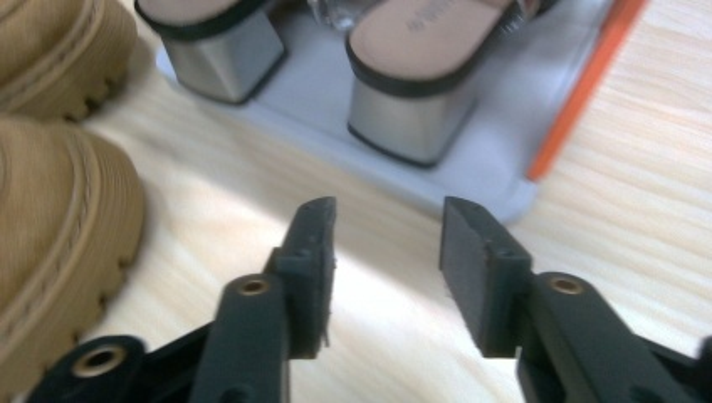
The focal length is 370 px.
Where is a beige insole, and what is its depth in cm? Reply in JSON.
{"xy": [413, 39], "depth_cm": 13.4}
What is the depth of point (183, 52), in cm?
17.9
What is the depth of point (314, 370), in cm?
15.4
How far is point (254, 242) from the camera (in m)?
0.181
